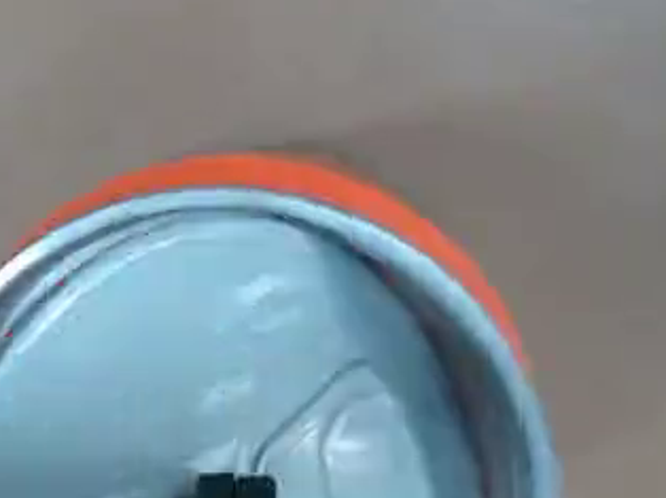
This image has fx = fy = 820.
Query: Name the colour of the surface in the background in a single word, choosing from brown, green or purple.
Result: Brown
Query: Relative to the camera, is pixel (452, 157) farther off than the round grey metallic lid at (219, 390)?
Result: yes
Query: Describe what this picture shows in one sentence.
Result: A close-up, slightly blurry view of the round, silvery metal end of what looks like a can with an orange side, on a plain brownish-grey surface, with a small black object at the bottom edge.
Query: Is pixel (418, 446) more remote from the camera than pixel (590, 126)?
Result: no
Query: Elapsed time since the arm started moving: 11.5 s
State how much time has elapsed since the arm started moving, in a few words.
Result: 11.5 seconds
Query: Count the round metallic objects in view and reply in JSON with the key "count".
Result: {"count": 1}
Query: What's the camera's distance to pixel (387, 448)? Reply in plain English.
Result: Roughly 17.0 centimeters from the viewpoint.
